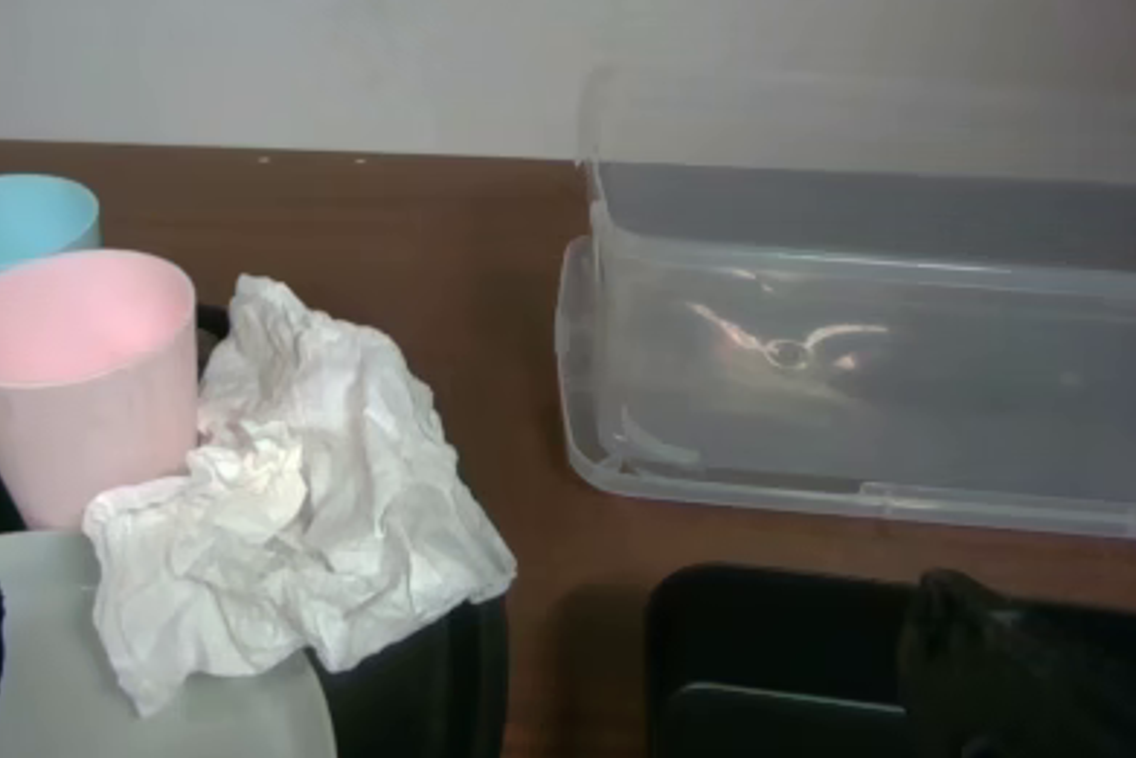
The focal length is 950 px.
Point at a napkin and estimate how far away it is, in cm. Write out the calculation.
Position in the image: (321, 541)
Edge pixels: (102, 567), (430, 406)
Size in pixels = sqrt((430 - 102)^2 + (567 - 406)^2) = 365 px
Real size ≈ 10.7 cm
Distance = focal length * real size / size in pixels = 950 * 10.7 / 365 = 27.8 cm
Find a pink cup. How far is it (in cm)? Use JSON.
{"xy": [68, 332], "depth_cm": 32.7}
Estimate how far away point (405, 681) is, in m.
0.270
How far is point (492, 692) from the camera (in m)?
0.254
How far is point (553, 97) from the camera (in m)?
0.605
